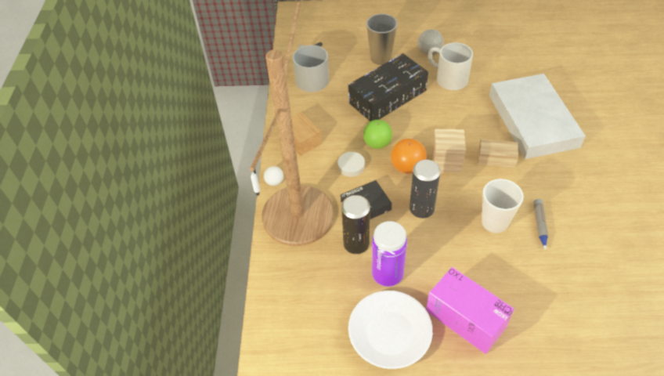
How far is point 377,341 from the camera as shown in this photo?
1097mm

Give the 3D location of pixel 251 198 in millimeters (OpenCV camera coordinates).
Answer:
(-323, 42, 2436)

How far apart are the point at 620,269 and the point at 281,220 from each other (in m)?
0.675

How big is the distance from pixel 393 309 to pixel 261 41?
179.0 cm

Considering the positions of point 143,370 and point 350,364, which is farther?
point 143,370

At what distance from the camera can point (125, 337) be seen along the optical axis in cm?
124.2

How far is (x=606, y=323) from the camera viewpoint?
1104 millimetres

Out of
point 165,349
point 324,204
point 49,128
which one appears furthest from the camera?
point 165,349

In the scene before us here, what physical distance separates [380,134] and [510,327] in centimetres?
49.2

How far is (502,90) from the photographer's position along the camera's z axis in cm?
143.2

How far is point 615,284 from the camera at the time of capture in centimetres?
115.2

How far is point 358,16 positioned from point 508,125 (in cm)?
55.8

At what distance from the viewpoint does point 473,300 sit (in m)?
1.064

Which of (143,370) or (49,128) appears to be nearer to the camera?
(49,128)

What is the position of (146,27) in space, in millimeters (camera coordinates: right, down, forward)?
(-429, -372, 1399)

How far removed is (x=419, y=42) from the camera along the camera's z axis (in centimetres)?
155.1

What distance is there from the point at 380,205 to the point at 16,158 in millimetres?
682

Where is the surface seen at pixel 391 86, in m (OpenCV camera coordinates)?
(0.139, -0.238, 1.423)

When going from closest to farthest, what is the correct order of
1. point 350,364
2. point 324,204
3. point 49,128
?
point 49,128 < point 350,364 < point 324,204

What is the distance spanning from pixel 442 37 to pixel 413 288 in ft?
2.296

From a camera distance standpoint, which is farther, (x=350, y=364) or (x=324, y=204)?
(x=324, y=204)

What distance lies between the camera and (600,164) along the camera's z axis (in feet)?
4.379

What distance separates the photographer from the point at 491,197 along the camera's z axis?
4.034 ft
